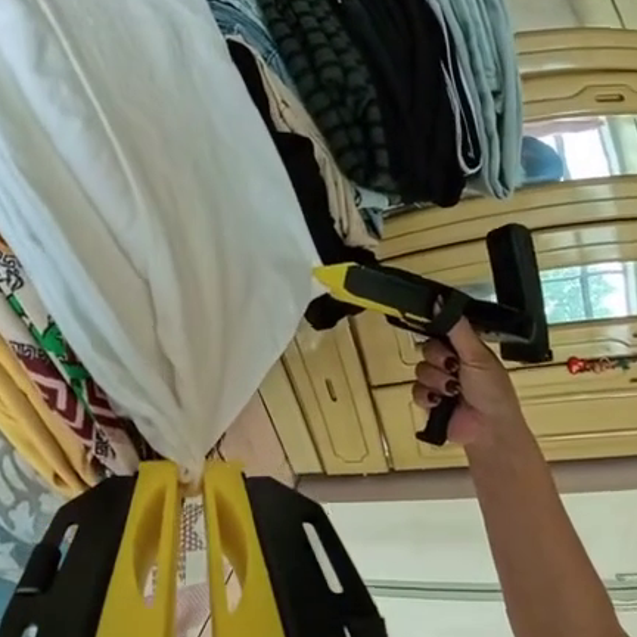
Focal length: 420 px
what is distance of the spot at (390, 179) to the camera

approximately 60.1 cm

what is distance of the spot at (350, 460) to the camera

approximately 184.1 cm

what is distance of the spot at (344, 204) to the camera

approximately 63.5 cm

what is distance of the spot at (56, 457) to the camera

approximately 17.2 cm

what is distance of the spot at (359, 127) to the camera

approximately 59.0 cm

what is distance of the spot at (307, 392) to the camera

approximately 174.3 cm

